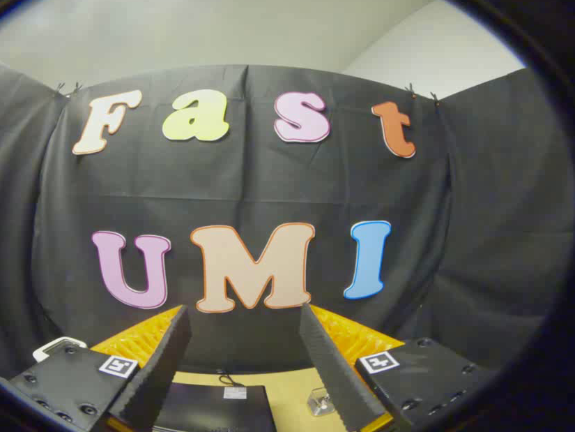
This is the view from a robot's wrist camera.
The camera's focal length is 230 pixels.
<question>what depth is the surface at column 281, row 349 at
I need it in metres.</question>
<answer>Around 0.668 metres.</answer>
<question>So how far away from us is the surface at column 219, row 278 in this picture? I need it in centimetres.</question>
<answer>Around 62.9 centimetres.</answer>
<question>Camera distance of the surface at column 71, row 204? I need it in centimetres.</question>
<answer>Around 53.8 centimetres.</answer>
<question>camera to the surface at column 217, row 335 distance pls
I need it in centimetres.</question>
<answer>Around 62.8 centimetres.</answer>
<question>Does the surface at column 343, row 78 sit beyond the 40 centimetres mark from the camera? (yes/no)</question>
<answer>Yes.</answer>
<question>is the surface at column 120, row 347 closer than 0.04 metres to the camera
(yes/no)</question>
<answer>No.</answer>
